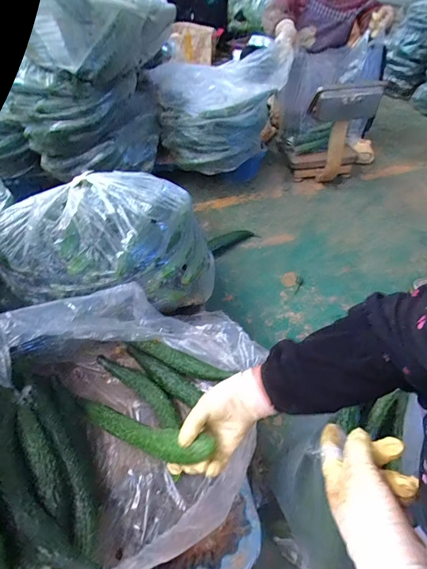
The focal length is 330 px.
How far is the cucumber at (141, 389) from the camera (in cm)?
64.4
